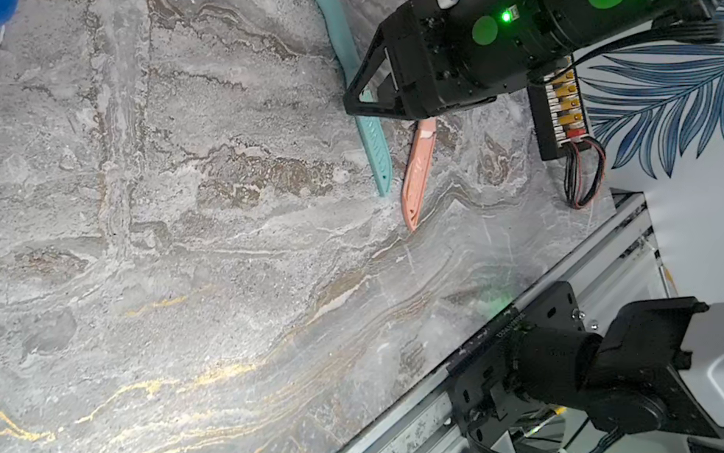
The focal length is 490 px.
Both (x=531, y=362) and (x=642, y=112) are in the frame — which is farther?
(x=642, y=112)

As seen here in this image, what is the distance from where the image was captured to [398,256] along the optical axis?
0.44 metres

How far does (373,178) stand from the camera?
42.8cm

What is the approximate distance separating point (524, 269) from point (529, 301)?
0.03 metres

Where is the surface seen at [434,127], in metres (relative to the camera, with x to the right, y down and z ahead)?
(0.058, -0.083, 0.470)

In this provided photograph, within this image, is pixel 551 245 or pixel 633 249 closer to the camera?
pixel 551 245

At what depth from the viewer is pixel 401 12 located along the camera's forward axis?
1.110 feet

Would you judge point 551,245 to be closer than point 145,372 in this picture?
No

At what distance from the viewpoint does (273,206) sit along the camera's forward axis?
0.36 metres

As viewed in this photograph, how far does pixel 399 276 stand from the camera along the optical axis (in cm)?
44.2

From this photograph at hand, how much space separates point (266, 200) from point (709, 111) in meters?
0.55

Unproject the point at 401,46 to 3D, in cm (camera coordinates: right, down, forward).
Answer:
(2.2, -11.2, 34.2)

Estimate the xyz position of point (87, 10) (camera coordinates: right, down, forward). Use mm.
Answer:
(-170, -127, 274)

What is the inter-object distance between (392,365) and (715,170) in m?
0.47

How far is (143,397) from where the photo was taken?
0.947 ft

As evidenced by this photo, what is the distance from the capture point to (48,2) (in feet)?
0.85

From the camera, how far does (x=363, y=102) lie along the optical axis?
1.306 feet

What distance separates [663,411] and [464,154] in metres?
0.23

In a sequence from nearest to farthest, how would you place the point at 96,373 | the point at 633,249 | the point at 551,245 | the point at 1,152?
1. the point at 1,152
2. the point at 96,373
3. the point at 551,245
4. the point at 633,249

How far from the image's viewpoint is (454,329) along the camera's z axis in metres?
0.48

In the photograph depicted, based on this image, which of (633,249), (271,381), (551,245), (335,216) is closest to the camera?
(271,381)

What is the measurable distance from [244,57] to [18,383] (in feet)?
0.82

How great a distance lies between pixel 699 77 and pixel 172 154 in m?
0.61
